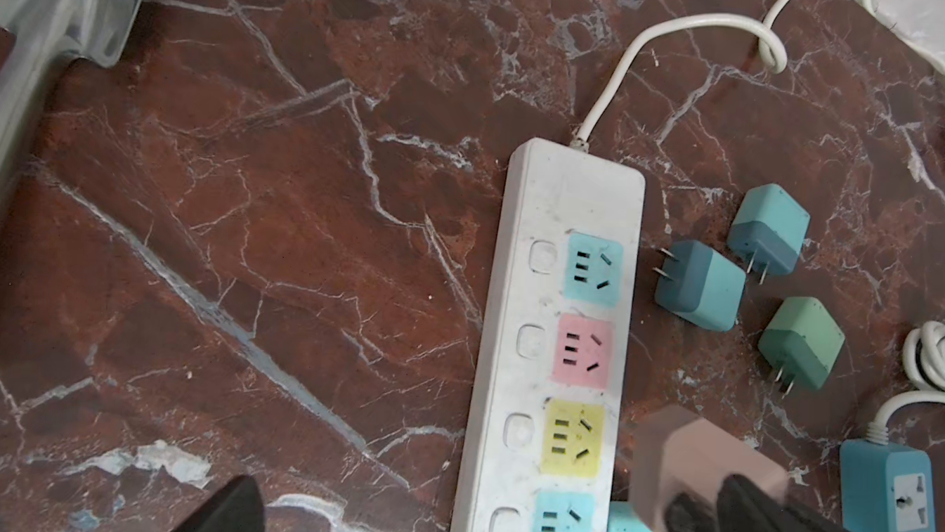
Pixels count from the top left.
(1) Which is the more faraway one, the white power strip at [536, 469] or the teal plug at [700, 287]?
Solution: The farther one is the teal plug.
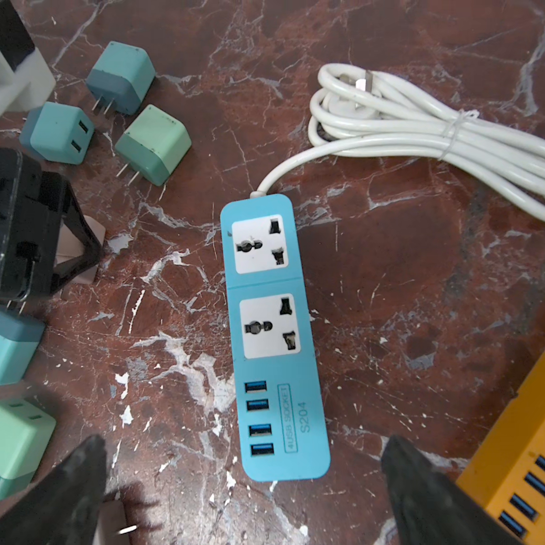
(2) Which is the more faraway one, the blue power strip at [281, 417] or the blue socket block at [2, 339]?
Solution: The farther one is the blue socket block.
